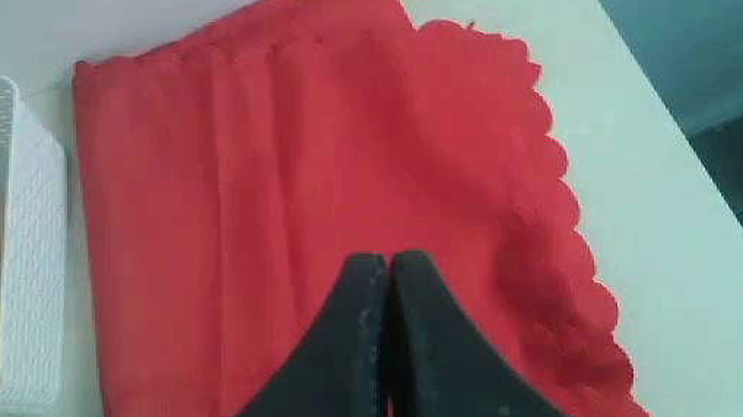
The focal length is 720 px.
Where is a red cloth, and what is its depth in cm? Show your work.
Pixel: (292, 207)
Endpoints: (90, 258), (578, 210)
Size in the image = √((578 - 90)² + (258 - 210)²) = 490 px
Actual size ≈ 32.8 cm
Distance from the camera = focal length × actual size / size in the image = 720 × 32.8 / 490 = 48.2 cm
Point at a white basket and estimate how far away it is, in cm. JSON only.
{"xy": [29, 266], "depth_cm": 45.2}
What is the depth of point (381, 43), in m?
0.532
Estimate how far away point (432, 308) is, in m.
0.095
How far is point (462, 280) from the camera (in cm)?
46.2
